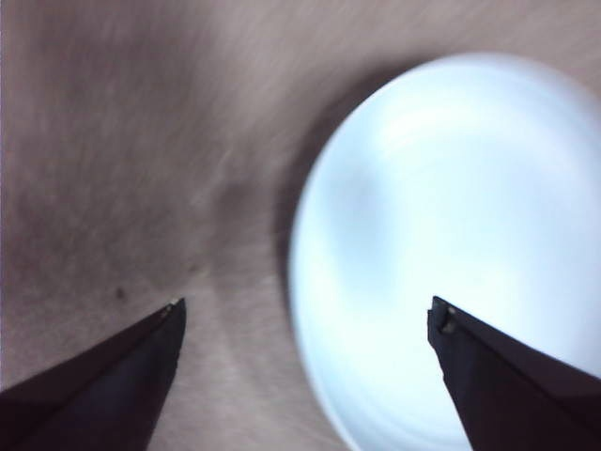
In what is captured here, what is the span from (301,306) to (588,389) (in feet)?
0.371

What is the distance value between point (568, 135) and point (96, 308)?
0.792 ft

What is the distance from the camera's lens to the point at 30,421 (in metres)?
0.069

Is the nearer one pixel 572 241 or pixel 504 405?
pixel 504 405

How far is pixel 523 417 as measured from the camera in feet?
0.286

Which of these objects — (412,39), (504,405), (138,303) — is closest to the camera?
(504,405)

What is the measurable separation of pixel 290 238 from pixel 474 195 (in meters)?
0.096

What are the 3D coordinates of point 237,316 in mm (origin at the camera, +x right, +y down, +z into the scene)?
(-30, 38, 180)

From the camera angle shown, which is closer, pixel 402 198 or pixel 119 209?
pixel 119 209

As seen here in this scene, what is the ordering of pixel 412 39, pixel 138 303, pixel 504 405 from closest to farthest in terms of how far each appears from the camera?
pixel 504 405 < pixel 138 303 < pixel 412 39

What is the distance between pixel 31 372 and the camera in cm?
15.7

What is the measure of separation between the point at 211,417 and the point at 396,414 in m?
0.079

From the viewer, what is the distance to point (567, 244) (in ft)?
0.744

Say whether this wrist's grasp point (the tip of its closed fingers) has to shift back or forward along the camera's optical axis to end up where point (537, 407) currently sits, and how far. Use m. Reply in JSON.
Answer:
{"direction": "back", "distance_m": 0.050}

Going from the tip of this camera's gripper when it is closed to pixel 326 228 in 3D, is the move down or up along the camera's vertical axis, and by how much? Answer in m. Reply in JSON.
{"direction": "up", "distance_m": 0.026}

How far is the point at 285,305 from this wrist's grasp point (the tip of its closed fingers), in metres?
0.055

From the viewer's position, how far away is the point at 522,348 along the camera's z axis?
0.321 feet

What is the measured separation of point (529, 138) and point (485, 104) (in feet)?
0.104

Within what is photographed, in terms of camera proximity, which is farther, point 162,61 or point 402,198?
point 402,198

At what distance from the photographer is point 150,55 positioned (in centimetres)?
18.1

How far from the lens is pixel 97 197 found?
0.555ft

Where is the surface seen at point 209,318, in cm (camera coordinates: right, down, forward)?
(-4.1, 3.8, 17.7)

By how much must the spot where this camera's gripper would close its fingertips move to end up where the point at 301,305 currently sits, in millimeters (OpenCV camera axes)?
(-2, 6, 45)

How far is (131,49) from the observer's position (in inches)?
7.06

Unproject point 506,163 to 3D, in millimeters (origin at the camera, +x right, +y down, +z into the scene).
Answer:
(102, -32, 220)

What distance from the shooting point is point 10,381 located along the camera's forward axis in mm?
155

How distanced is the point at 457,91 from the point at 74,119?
171 millimetres
